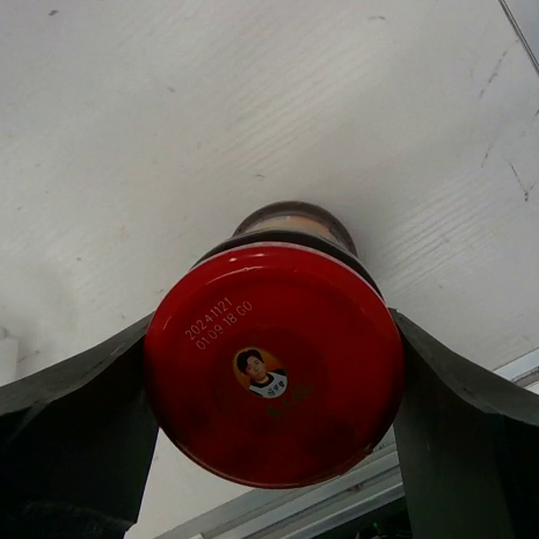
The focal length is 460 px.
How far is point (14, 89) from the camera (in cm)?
25.2
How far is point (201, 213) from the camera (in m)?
0.258
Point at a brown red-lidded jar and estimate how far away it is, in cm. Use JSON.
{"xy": [274, 347], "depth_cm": 11.1}
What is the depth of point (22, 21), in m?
0.242
